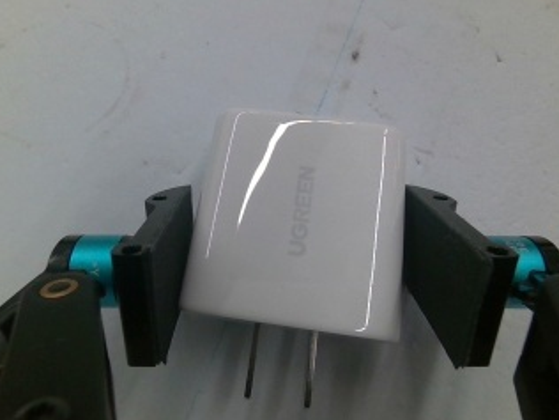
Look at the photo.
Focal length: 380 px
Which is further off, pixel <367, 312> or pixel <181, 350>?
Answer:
Comparing pixel <181, 350> and pixel <367, 312>, the more distant object is pixel <181, 350>.
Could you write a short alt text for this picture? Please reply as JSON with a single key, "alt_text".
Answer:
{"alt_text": "A white UGREEN charger with two metal prongs between the black jaws of a gripper, above a pale surface."}
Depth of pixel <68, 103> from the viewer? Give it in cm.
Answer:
The distance between the lens and pixel <68, 103> is 12.1 cm.
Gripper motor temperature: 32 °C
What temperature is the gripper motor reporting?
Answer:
The gripper motor is reporting 32 °C.
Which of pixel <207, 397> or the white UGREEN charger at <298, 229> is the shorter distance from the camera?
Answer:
When pixel <207, 397> and the white UGREEN charger at <298, 229> are compared by distance to the camera, the closer is the white UGREEN charger at <298, 229>.
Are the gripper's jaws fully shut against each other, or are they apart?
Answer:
The jaws are apart, with an object between them.
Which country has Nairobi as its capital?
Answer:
Kenya
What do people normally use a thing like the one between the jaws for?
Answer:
It is normally plugged into a wall outlet to charge electronic devices such as phones.
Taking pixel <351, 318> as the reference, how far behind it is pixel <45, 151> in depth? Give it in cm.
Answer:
Depth-wise, pixel <45, 151> exceeds pixel <351, 318> by 4.6 cm.
